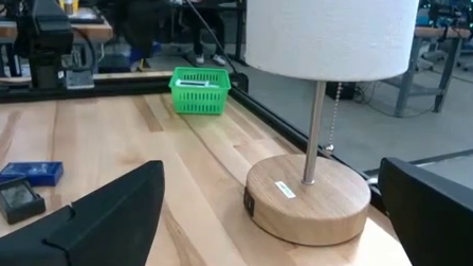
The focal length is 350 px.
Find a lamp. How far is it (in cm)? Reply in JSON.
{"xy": [319, 90], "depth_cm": 33.4}
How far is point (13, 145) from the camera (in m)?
0.491
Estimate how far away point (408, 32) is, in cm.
28.8
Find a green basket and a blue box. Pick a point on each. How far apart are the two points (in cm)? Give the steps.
Green basket: pixel (200, 90), depth ≈ 63.4 cm
Blue box: pixel (30, 173), depth ≈ 39.7 cm
Offset across the image ≈ 20.4 cm
Depth offset = 63.4 - 39.7 = 23.7 cm
Total distance = sqrt(offset across the image^2 + depth offset^2) = sqrt(20.4^2 + 23.7^2) = 31.3 cm
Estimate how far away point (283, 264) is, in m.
0.318
